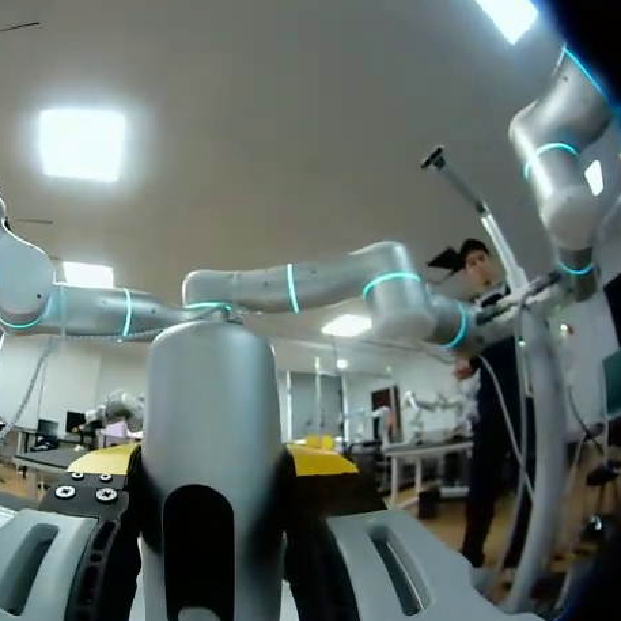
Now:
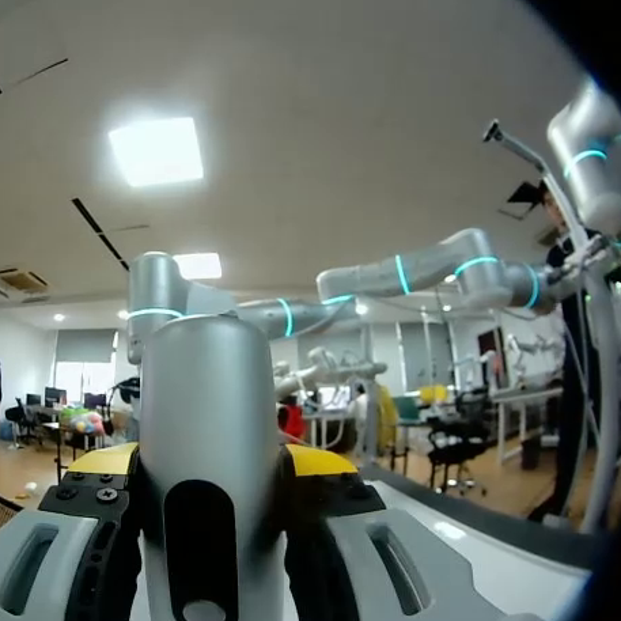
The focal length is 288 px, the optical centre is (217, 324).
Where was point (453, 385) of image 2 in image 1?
[341, 436]
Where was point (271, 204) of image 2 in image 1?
[178, 226]
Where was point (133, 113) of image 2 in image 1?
[73, 96]
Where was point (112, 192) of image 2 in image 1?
[27, 176]
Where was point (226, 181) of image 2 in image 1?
[138, 191]
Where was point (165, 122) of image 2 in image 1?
[96, 113]
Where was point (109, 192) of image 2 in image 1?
[24, 176]
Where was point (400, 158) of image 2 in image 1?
[323, 203]
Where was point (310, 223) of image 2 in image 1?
[214, 254]
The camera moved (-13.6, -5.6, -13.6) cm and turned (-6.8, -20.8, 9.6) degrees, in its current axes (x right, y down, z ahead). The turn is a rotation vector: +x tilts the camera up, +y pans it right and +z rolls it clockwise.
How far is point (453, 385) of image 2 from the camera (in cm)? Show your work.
Match in image 1: (341, 436)
Lens distortion: too large to triangulate
Depth by eye ≈ 385.2 cm
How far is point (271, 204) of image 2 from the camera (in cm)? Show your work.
Match in image 1: (178, 226)
Lens distortion: too large to triangulate
Depth by eye ≈ 242.2 cm
